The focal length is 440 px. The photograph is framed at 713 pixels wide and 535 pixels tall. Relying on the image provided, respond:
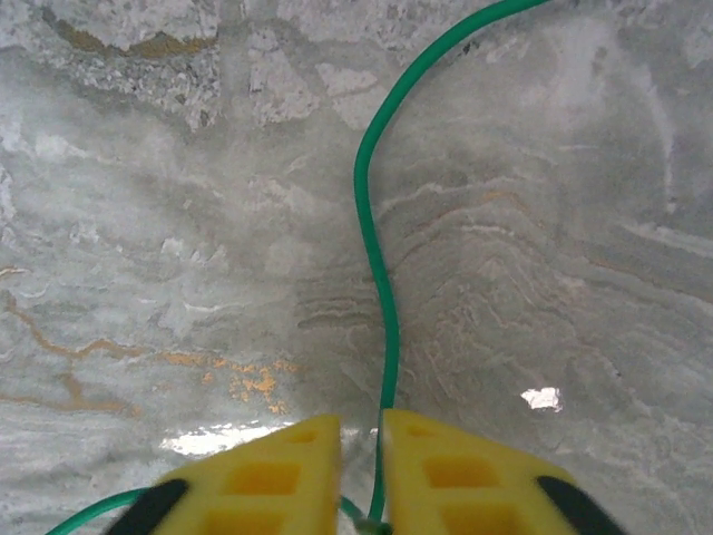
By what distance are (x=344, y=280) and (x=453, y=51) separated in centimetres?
5.4

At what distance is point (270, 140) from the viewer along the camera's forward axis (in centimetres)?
9.7

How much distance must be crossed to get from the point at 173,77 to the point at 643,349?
0.400 ft

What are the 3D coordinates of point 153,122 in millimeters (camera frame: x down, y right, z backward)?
(-33, -47, -98)

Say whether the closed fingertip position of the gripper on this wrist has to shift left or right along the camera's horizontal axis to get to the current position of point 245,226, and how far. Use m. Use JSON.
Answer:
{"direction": "left", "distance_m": 0.027}

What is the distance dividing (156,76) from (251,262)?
0.046 metres

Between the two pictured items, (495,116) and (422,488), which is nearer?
(422,488)

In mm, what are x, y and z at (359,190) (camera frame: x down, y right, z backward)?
(-17, 0, -95)

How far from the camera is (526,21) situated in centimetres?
8.8

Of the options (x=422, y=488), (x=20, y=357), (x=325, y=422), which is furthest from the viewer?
(x=20, y=357)

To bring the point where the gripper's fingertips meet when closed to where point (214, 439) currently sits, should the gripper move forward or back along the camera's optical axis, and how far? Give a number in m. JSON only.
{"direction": "forward", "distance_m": 0.018}

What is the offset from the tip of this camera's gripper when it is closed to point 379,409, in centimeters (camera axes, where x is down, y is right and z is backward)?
(-0.1, 0.4, -1.2)

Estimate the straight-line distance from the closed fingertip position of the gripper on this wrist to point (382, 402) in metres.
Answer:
0.013

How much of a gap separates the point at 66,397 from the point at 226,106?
0.282 ft

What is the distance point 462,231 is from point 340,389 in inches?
1.87

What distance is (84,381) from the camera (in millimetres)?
111

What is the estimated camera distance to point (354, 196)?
0.318 feet

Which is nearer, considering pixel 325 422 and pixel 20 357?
pixel 325 422

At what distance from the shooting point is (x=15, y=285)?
108 millimetres

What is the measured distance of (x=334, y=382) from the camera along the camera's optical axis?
105mm

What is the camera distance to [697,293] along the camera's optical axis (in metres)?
0.094

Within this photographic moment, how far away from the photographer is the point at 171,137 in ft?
0.323

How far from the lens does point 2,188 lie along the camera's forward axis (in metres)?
0.104

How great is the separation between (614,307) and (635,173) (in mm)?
29

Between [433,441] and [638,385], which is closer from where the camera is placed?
[433,441]

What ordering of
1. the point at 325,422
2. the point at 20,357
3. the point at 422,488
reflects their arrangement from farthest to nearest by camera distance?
the point at 20,357, the point at 325,422, the point at 422,488

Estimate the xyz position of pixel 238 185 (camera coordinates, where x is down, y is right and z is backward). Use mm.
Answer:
(-19, -27, -99)
